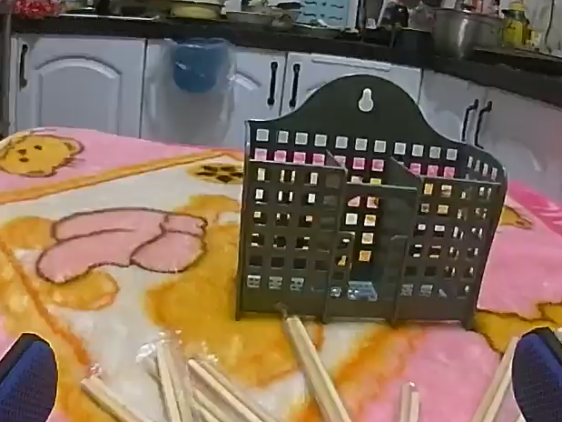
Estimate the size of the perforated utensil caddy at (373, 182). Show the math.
Actual size ≈ 17.4 cm
Opposite edges: (367, 318), (379, 79)
Size in the image = √((379 − 367)² + (318 − 79)²) = 239 px
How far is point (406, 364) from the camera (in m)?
0.327
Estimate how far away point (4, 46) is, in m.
1.482
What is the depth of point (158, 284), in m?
0.399
